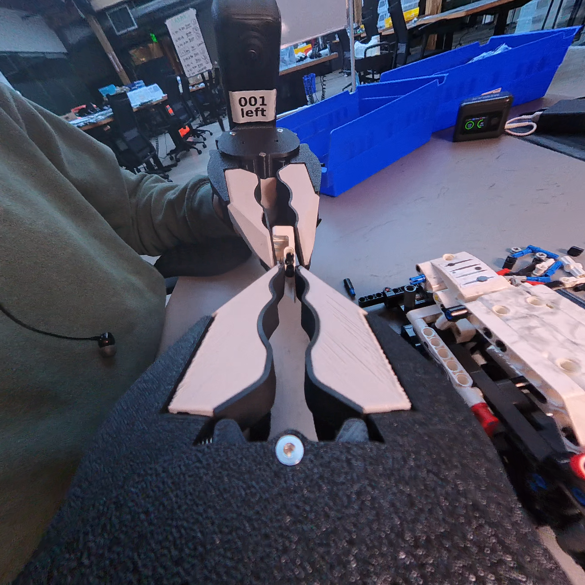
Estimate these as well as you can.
1. I'm trying to tell which is farther from the camera, the spot at pixel (61, 386) or the spot at pixel (139, 140).
the spot at pixel (139, 140)
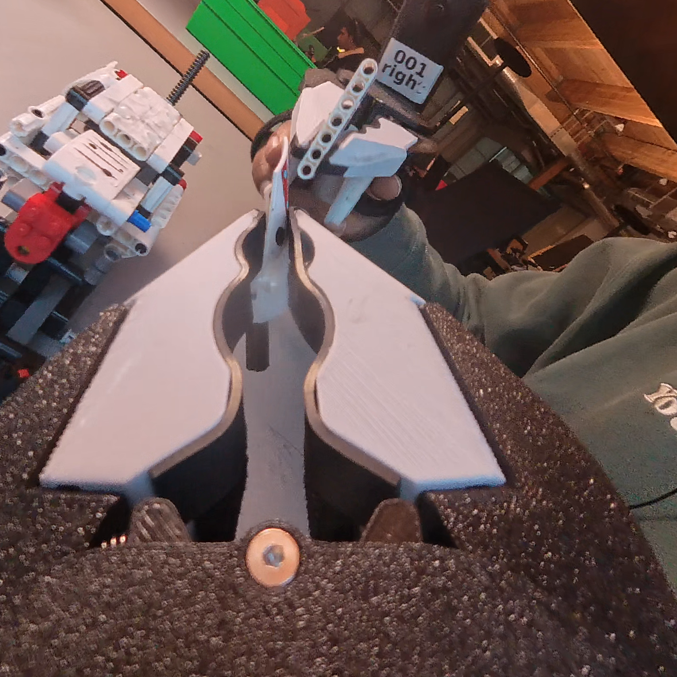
2. I'm trying to tell which is farther from the camera, the spot at pixel (90, 211) or the spot at pixel (480, 425).
the spot at pixel (90, 211)
